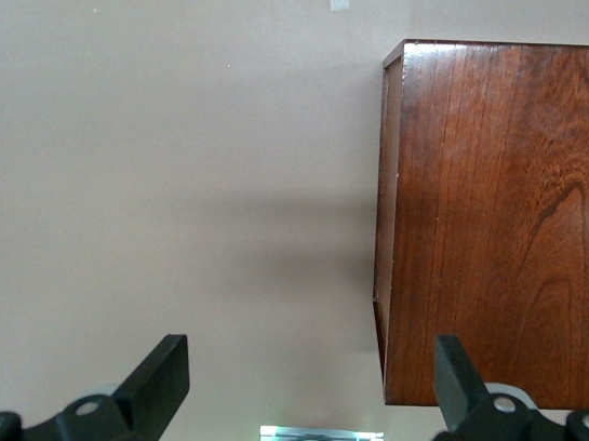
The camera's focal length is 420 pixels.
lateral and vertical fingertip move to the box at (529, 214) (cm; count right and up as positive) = +17.8, +1.9
